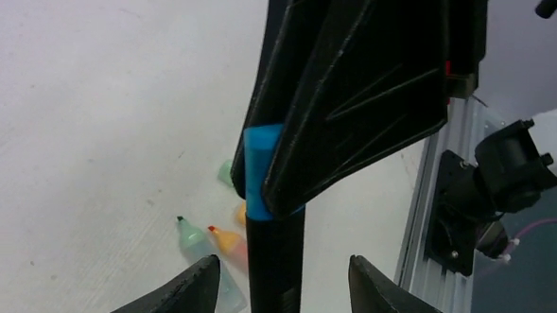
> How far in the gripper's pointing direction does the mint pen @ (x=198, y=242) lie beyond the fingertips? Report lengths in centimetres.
The mint pen @ (x=198, y=242): 11.1 centimetres.
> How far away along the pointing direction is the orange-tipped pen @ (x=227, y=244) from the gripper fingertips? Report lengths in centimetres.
Roughly 11.8 centimetres ahead of the tips.
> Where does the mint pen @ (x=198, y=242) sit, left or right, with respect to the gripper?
From what I can see, left.
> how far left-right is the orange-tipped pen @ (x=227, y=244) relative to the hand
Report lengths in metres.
That's 0.067 metres left.
